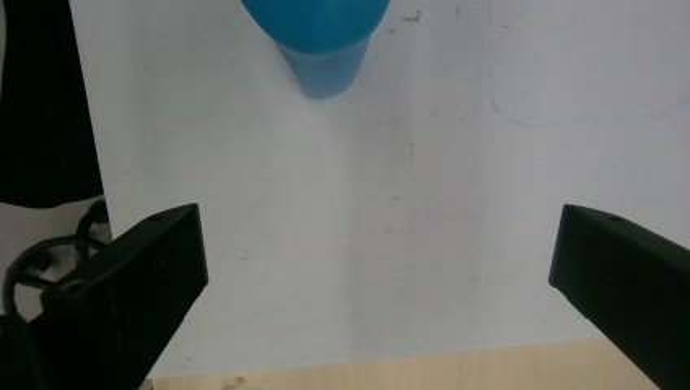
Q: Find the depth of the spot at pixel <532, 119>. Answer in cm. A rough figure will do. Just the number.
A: 28
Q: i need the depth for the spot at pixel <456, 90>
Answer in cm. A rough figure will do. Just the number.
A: 27
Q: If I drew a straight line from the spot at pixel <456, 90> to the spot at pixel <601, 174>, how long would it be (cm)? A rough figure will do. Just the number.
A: 14
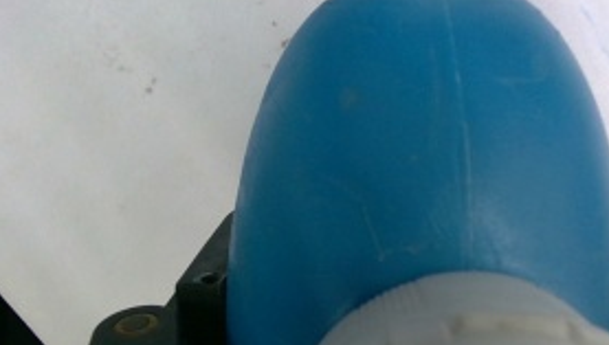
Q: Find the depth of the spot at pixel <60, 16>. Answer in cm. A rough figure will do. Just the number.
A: 22
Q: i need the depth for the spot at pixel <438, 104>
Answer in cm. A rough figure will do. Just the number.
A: 8
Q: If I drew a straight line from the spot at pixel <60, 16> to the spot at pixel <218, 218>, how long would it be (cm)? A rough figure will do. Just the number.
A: 11
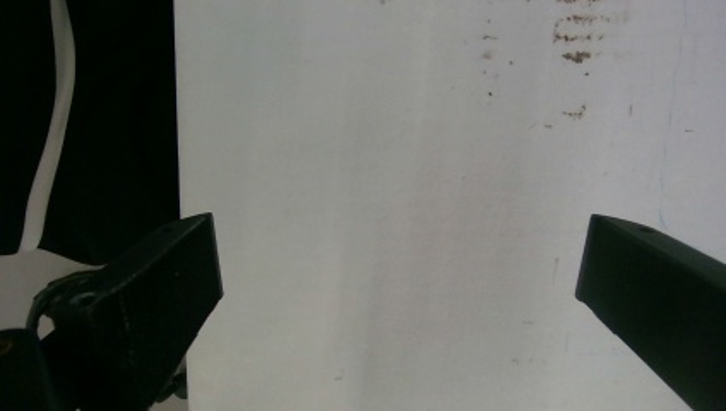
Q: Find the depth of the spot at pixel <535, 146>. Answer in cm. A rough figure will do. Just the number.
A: 23
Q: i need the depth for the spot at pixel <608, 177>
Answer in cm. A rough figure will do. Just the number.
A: 23
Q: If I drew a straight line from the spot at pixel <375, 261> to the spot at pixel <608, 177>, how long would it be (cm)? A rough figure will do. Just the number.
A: 15
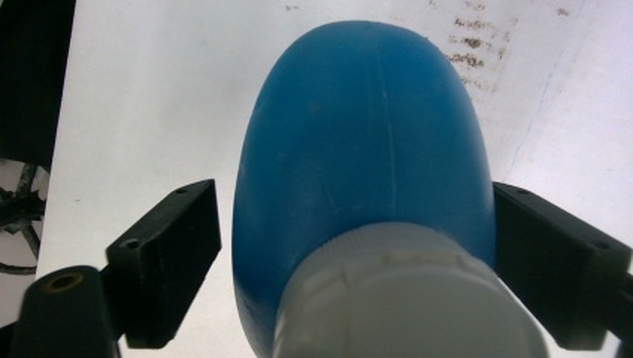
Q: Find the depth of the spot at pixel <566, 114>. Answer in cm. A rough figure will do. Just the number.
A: 22
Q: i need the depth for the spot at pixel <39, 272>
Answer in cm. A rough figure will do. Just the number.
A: 23
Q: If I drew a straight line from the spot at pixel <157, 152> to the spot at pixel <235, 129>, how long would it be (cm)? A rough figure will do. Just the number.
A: 5
